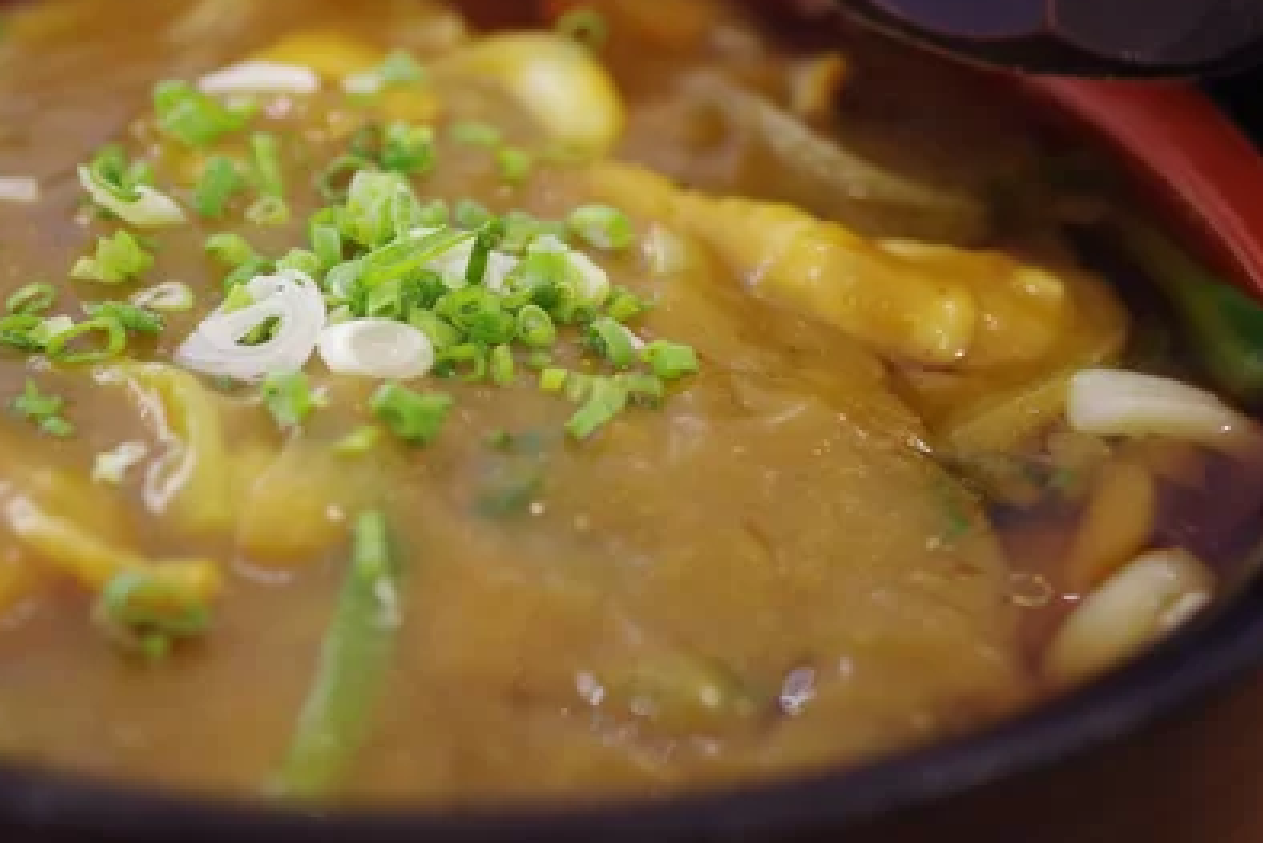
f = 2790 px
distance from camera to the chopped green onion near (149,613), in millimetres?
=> 237
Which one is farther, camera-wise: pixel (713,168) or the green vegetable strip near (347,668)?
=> pixel (713,168)
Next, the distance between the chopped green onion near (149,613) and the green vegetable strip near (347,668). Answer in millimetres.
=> 18
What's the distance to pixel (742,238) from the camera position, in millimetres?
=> 303
